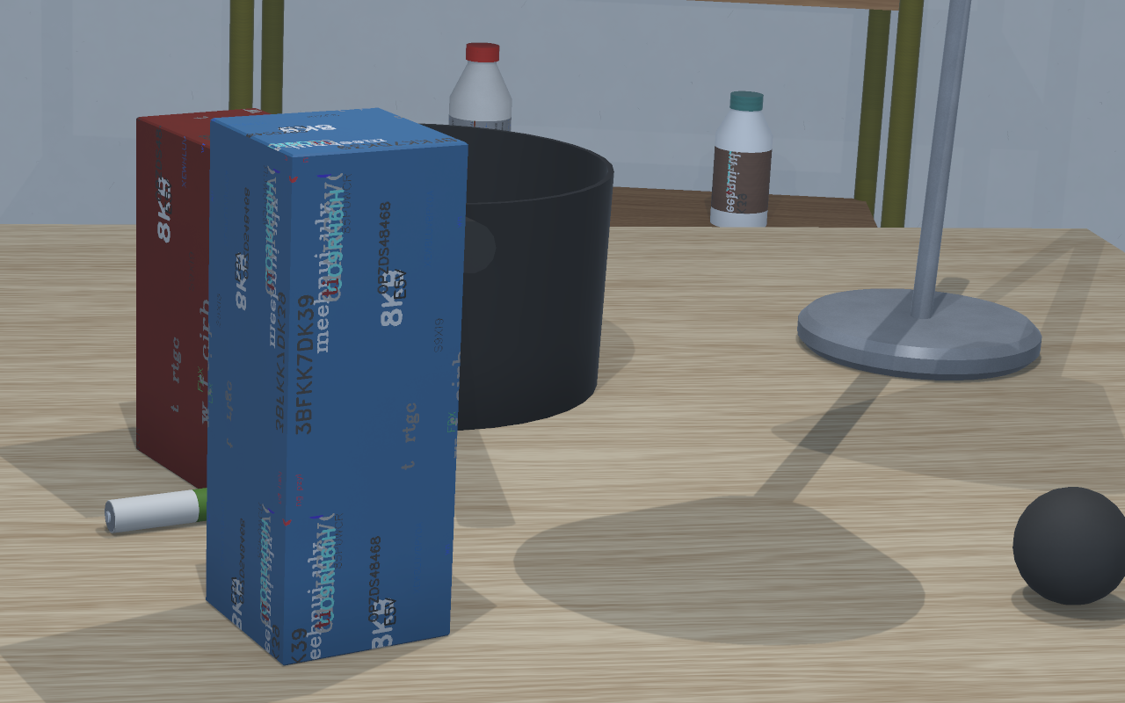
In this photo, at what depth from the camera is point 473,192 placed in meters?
1.413

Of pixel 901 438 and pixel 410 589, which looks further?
pixel 901 438

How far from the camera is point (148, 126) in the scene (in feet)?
3.777

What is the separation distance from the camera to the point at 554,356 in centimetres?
127.6

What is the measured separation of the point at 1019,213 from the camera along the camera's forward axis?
3821 mm

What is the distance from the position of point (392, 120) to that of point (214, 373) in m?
0.121

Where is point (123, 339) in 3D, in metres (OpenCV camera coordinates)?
(-0.238, -0.006, 1.383)

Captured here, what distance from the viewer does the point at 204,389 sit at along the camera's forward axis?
1.137 meters

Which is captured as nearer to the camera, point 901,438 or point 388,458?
point 388,458

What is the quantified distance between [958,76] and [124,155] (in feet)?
8.368

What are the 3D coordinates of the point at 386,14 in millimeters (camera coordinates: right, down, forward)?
(-259, -496, 3752)

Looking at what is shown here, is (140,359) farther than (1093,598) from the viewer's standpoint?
Yes

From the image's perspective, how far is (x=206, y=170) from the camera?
111.0 centimetres

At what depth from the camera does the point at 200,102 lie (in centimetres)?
379.1

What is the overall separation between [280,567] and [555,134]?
286.9 cm

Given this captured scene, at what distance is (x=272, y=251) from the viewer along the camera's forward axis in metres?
0.936

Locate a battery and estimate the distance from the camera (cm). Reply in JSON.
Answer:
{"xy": [156, 510], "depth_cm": 109.8}

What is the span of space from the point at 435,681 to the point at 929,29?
114.54 inches

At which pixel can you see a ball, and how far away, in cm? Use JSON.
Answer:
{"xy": [1070, 546], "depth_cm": 104.2}
